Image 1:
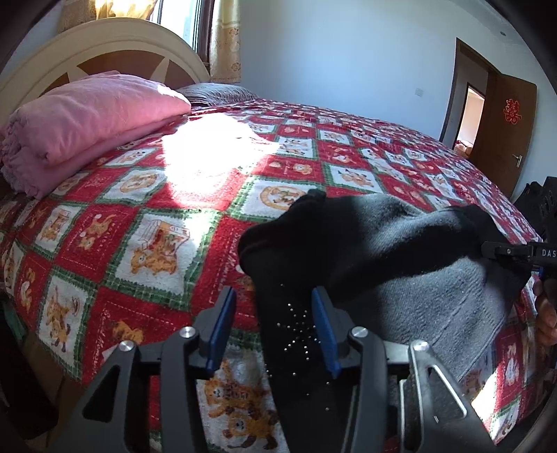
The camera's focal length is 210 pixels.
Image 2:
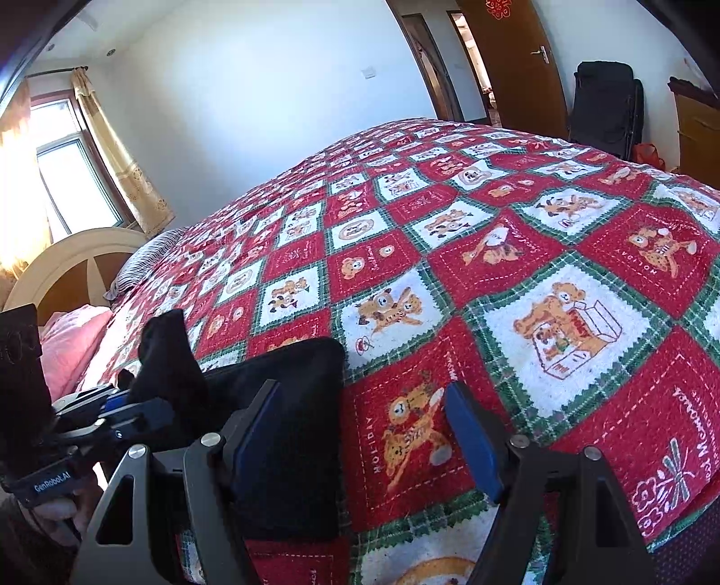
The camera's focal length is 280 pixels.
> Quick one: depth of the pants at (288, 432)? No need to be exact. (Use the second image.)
Approximately 136mm
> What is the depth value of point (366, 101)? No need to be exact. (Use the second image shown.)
Approximately 1837mm
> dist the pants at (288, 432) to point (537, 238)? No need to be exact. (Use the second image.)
Approximately 214mm
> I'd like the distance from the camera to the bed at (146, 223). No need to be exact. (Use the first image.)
Approximately 180mm
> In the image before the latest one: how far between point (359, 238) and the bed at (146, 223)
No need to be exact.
Approximately 184mm
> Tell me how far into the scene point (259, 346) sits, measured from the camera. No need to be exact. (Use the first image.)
Approximately 120mm
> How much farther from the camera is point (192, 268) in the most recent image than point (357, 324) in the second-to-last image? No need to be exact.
529mm
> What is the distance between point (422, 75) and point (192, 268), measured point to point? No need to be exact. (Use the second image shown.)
Approximately 2398mm
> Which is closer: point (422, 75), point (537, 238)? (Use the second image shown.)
Point (537, 238)
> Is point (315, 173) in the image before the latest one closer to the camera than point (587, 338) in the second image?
No
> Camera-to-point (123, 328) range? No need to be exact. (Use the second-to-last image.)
Approximately 119mm
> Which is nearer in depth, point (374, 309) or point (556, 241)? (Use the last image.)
Point (556, 241)
